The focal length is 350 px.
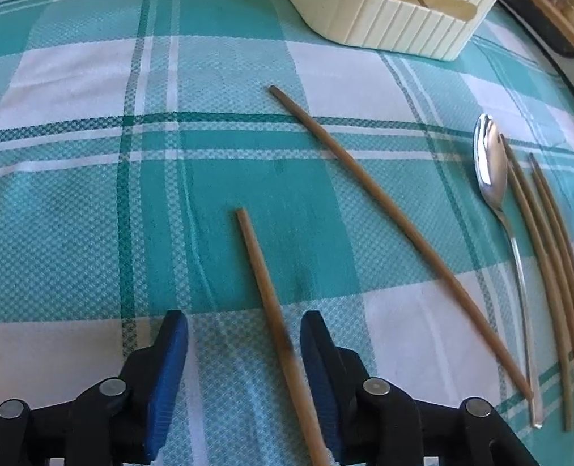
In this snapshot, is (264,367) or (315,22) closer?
(264,367)

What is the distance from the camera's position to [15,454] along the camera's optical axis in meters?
0.043

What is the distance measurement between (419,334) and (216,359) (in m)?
0.092

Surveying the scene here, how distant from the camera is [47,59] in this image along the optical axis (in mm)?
156

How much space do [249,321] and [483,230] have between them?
0.151 metres

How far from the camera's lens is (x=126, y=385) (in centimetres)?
7.2

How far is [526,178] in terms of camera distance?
9.20 inches

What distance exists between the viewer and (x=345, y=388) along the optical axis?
0.257 ft

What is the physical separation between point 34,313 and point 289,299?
10.3 cm

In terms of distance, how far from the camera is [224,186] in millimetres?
152

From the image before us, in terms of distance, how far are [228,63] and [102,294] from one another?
148mm

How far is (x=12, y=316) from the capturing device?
0.336 ft

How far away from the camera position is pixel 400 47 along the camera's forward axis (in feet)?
0.792

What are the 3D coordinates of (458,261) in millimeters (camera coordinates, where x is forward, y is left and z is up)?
(174, -94, -15)

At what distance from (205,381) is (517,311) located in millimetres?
177

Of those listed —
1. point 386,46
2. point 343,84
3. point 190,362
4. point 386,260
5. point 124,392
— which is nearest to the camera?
point 124,392

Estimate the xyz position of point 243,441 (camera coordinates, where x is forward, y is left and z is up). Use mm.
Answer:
(112, 14, -77)

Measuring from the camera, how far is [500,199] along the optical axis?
201 millimetres

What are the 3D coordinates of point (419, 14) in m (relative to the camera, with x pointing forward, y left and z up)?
(0.211, -0.104, 0.161)

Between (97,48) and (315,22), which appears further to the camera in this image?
(315,22)

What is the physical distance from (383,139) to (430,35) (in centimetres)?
12.6

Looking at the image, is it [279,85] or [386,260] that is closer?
[386,260]

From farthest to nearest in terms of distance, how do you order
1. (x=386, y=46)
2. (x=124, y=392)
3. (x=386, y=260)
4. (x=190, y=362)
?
(x=386, y=46) → (x=386, y=260) → (x=190, y=362) → (x=124, y=392)
